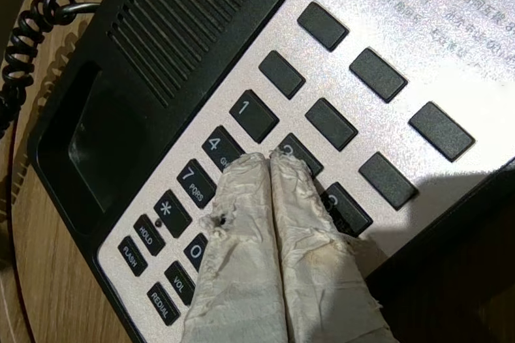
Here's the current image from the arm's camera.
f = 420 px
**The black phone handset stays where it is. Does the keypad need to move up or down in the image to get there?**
up

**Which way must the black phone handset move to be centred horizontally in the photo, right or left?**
right

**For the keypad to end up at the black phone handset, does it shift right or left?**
left

